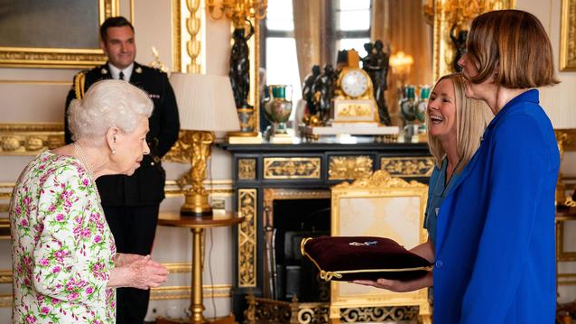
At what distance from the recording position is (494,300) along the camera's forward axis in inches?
68.4

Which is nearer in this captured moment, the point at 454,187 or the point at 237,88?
the point at 454,187

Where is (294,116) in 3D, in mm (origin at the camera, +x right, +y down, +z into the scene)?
(46, -304, 5160)

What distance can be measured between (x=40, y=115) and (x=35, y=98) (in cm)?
11

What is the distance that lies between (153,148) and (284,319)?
4.69 ft

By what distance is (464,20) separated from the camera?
5.24 meters

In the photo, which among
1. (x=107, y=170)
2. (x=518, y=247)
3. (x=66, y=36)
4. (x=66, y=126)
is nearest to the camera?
(x=518, y=247)

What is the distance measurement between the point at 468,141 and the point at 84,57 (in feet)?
10.2

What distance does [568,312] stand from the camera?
522 cm

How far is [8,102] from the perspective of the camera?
15.4 ft

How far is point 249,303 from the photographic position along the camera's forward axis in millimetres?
4886

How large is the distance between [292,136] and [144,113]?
289 cm

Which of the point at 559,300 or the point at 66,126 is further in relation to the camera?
the point at 559,300

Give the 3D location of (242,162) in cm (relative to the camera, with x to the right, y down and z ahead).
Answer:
(-29, 1, 486)

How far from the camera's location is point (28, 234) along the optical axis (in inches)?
78.9

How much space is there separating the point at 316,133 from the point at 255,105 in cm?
45

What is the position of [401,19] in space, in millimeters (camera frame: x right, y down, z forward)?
(773, -974, 5232)

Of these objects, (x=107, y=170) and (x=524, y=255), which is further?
(x=107, y=170)

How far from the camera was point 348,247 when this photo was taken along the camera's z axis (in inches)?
92.7

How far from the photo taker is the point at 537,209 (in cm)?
176

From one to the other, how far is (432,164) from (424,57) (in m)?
0.80

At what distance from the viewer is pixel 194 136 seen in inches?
183

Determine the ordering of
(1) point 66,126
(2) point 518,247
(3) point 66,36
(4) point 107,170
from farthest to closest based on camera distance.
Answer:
(3) point 66,36, (1) point 66,126, (4) point 107,170, (2) point 518,247
